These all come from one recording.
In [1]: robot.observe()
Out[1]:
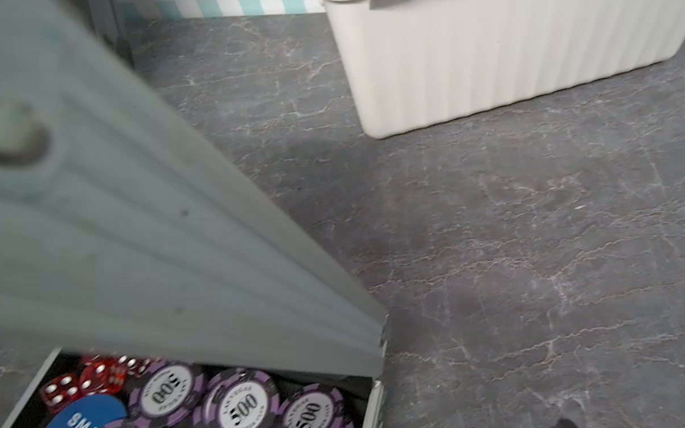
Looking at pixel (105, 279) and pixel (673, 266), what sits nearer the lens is pixel (105, 279).
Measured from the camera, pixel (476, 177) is 30.9 cm away.
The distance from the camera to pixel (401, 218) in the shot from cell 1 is 30.4 cm.
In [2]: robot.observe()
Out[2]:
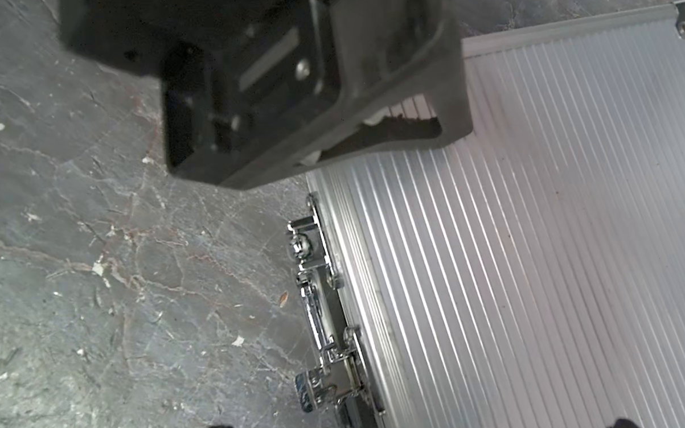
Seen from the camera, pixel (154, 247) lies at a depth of 18.9 cm.
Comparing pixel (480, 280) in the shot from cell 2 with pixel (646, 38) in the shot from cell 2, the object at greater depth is pixel (646, 38) in the shot from cell 2.
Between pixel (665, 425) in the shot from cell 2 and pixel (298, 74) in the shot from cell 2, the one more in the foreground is pixel (298, 74) in the shot from cell 2.
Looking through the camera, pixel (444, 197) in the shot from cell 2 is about 14.2 cm away.
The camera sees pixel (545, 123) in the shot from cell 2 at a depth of 15.3 cm.
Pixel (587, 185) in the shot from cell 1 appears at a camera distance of 27.8 cm.
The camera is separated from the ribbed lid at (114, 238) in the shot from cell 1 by 5.5 cm.
